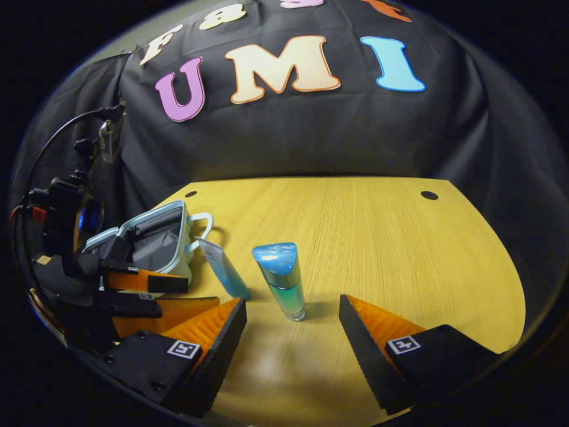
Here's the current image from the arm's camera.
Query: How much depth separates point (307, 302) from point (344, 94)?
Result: 21.8 centimetres
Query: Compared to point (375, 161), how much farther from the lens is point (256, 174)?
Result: 17.4 centimetres
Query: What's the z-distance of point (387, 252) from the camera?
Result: 30.2 centimetres
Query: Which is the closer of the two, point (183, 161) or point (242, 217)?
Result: point (242, 217)
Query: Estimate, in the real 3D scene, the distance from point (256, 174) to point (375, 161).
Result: 45.3 centimetres
